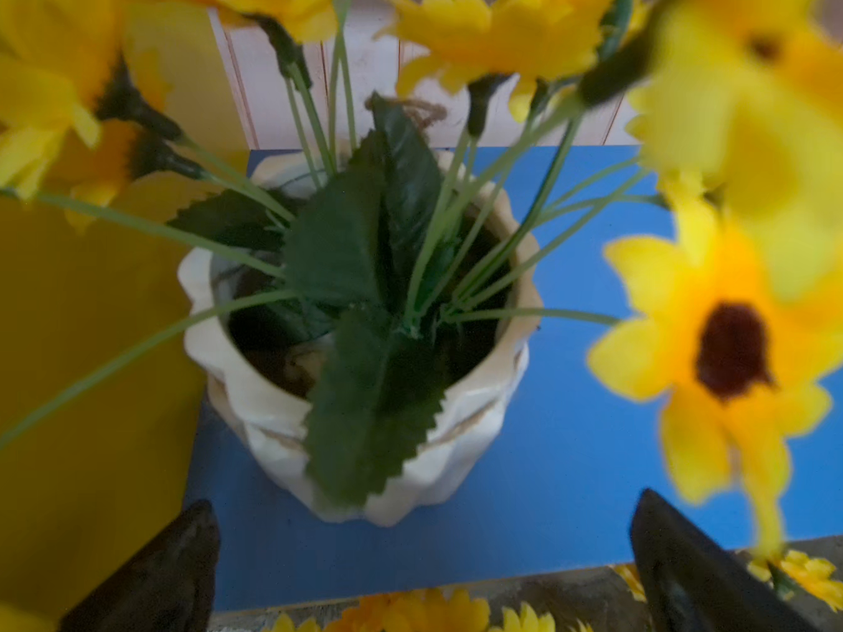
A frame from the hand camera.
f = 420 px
Prompt: A vertical line starts at the photo's centre and slides sideways. To reach a side edge without ever crossing the white ribbed pot at pixel [258, 410], which way should it slide, right or left?
Response: right

Prompt: To tow the white ribbed pot at pixel [258, 410] further from the centre of the photo, which side of it should the rope be tied to, left or right?
Response: left

